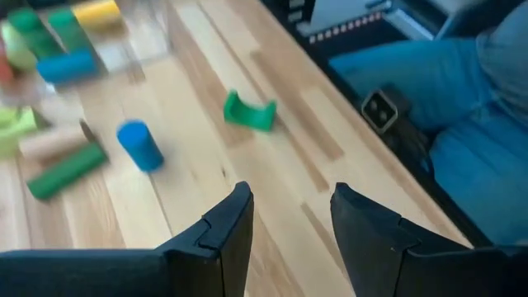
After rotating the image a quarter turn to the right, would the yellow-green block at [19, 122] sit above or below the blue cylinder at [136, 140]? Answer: Above.
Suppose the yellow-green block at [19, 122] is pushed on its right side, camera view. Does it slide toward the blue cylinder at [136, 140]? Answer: No.
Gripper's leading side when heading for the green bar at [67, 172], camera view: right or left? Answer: Left.
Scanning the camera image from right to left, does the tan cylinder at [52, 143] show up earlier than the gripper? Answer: No.
